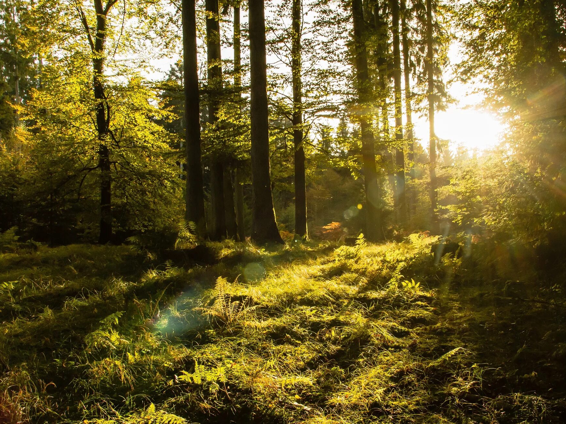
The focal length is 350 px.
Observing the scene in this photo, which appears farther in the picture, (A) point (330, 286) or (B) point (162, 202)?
(B) point (162, 202)

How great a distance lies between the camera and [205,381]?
2.66m

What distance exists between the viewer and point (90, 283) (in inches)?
197

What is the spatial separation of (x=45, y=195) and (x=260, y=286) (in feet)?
32.0

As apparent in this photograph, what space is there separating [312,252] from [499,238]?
4.16 m

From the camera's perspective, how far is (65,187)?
460 inches

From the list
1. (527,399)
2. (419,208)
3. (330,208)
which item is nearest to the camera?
(527,399)

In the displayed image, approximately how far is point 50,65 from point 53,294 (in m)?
10.6

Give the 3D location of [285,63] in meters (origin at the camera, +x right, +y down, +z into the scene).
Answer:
(0.11, -5.35, 12.69)

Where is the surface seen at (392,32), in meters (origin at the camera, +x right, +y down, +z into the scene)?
(4.96, -8.15, 15.95)

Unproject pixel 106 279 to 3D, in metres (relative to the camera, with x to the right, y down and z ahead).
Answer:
(-2.71, 1.03, 5.39)

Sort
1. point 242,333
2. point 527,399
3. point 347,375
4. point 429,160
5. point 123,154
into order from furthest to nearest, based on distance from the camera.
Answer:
point 429,160
point 123,154
point 242,333
point 347,375
point 527,399

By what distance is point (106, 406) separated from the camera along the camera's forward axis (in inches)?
97.8

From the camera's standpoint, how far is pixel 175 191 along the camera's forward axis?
42.4 ft

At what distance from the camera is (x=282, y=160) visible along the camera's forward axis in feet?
48.7

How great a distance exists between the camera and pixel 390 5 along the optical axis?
16.2 metres

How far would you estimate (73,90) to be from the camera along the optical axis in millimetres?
11658

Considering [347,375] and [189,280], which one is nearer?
[347,375]

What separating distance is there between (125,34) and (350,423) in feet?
45.7

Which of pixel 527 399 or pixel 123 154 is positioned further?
pixel 123 154

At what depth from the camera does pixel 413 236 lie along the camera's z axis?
25.9 feet

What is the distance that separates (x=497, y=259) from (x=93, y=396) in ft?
16.2

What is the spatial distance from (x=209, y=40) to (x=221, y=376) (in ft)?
39.2
